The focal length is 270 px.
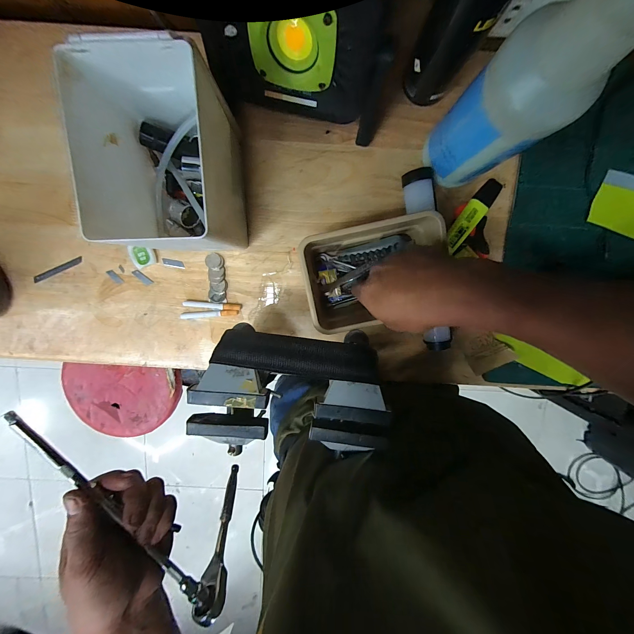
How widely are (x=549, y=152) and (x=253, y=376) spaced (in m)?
0.476

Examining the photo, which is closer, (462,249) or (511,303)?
(511,303)

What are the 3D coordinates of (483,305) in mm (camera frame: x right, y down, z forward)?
(121, -9, 195)

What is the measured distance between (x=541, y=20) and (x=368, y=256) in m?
0.224

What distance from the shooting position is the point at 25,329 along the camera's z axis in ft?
1.340

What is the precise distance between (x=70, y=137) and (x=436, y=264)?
32.3 cm

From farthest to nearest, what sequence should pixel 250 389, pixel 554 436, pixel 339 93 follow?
pixel 554 436, pixel 339 93, pixel 250 389

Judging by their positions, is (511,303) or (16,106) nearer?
(511,303)

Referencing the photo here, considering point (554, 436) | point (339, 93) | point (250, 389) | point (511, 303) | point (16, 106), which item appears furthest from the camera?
point (554, 436)

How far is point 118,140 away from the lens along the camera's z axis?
0.894ft

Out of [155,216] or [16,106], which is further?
[16,106]

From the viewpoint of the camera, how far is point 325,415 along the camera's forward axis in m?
0.259

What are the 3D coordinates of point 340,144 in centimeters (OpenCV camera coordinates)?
(3.2, -23.6, 36.7)

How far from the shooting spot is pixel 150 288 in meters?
0.395

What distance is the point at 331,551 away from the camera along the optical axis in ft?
0.685

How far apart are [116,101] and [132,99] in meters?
0.023

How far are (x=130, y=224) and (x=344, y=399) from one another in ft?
0.957

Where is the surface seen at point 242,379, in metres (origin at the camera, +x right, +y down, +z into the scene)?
(-0.073, 0.061, 0.263)

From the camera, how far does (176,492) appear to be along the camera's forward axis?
1440 mm

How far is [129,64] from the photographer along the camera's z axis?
23.0cm

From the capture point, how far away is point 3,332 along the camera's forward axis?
1.333 ft

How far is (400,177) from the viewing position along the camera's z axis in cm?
36.1

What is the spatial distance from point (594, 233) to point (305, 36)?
0.442 metres
